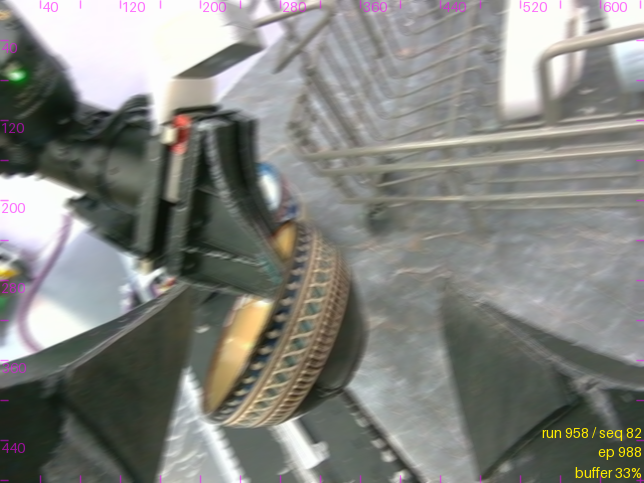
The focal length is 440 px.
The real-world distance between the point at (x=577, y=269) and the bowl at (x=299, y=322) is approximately 0.253 m.
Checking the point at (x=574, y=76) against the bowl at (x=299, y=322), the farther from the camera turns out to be the point at (x=574, y=76).
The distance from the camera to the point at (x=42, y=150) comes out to 0.256 m.
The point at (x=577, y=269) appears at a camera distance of 0.331 m.
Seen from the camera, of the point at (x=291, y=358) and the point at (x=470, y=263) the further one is the point at (x=470, y=263).
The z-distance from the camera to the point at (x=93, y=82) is 0.685 m.
